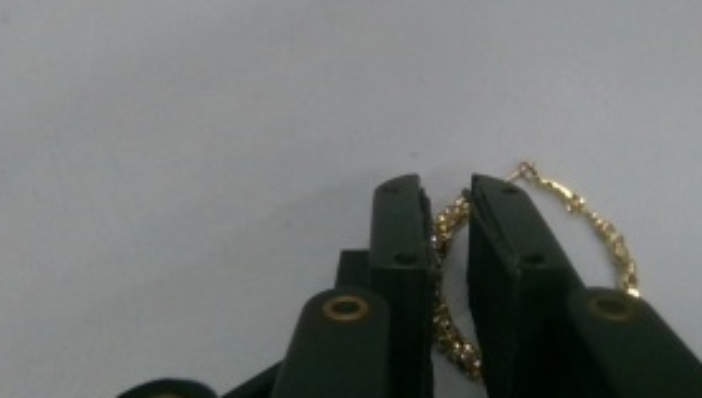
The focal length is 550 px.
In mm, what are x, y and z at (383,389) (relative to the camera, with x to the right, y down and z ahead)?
(3, 19, 56)

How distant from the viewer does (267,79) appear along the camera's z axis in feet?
0.437

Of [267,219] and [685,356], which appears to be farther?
[267,219]

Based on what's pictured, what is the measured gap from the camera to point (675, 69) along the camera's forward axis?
128mm

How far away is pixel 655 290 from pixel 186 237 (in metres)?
0.099

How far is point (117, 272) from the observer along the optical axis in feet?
0.389

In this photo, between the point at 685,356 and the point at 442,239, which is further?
the point at 442,239

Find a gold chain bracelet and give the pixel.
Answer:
(601,226)

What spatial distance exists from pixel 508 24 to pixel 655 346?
0.097m

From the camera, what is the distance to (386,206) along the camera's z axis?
88 mm

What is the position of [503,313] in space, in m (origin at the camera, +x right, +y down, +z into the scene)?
(0.022, 0.016, 0.077)

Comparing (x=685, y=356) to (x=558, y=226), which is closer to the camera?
(x=685, y=356)

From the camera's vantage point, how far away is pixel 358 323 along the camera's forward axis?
6.7 centimetres

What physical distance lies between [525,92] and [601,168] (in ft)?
0.082

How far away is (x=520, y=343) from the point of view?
73 millimetres

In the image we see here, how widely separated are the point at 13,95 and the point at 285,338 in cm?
8.9

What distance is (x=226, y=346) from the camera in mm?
112

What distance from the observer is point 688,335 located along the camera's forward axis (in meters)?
0.106
